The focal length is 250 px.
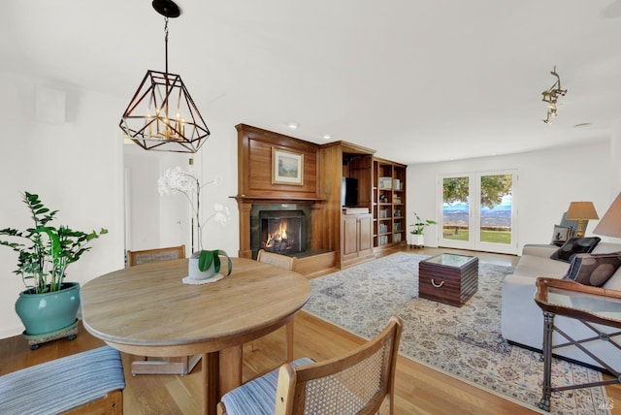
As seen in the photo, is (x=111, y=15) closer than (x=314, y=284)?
Yes

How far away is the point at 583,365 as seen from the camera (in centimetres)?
177

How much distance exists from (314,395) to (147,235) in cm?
497

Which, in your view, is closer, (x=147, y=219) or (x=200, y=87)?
(x=200, y=87)

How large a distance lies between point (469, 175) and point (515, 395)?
18.9ft

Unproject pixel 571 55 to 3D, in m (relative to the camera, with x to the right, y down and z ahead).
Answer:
(1.96, -1.14, 1.84)

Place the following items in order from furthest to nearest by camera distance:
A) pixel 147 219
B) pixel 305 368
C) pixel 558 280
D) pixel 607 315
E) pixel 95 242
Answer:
pixel 147 219 > pixel 95 242 > pixel 558 280 > pixel 607 315 > pixel 305 368

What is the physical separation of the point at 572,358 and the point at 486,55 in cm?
233

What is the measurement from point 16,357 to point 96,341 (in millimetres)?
476

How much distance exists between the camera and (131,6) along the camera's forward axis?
1.42m

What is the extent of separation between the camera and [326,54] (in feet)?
6.12

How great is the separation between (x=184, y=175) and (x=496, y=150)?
6058 mm

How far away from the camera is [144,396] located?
154 cm

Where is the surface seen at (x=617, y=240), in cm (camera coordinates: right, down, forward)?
(409, 45, 328)

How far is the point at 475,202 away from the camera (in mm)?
6113

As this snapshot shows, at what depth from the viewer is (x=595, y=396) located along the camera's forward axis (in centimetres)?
151

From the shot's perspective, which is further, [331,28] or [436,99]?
[436,99]

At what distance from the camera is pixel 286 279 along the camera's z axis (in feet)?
4.97

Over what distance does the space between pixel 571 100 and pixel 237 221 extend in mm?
4235

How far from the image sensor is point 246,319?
3.27 ft

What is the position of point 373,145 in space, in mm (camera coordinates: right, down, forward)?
(1237, -1218, 4871)

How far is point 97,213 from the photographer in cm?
257

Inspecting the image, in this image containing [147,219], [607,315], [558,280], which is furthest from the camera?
[147,219]
